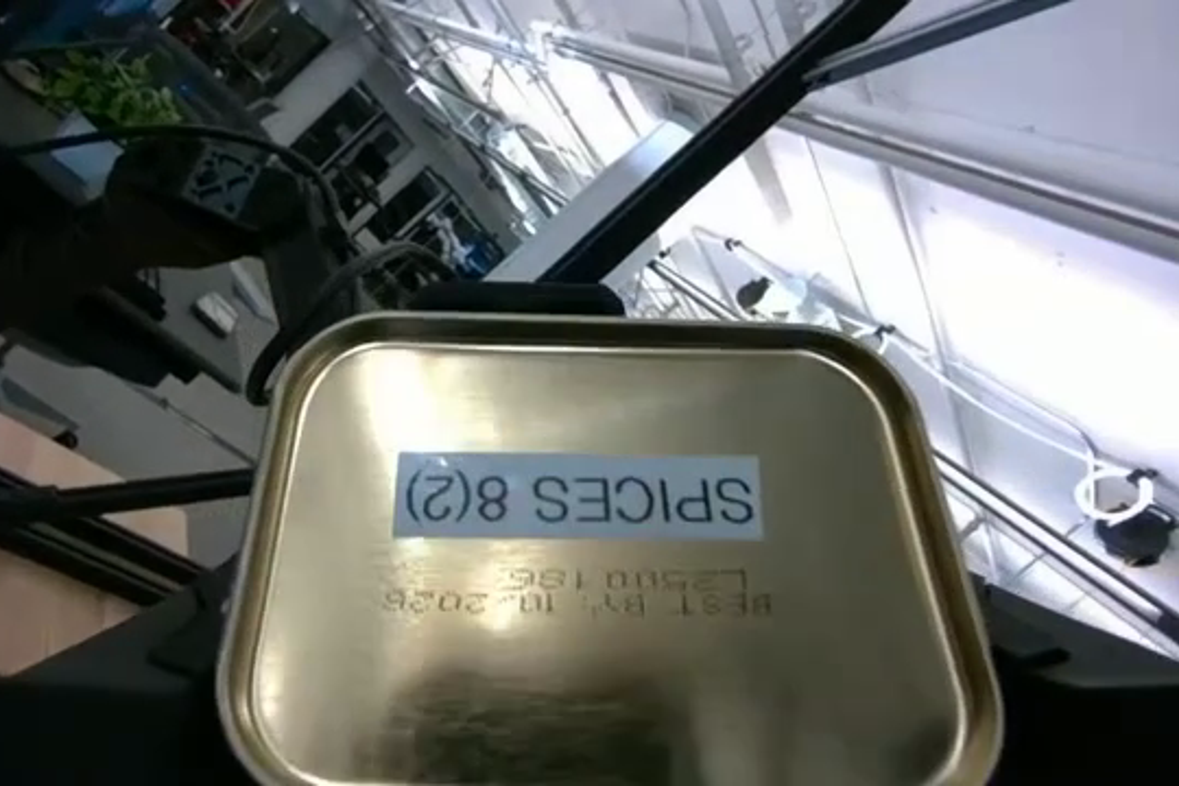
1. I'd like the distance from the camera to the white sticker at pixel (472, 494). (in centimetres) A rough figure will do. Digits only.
7
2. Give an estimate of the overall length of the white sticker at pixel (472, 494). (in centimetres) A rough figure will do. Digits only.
3
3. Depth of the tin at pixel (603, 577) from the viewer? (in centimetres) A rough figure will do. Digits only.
6
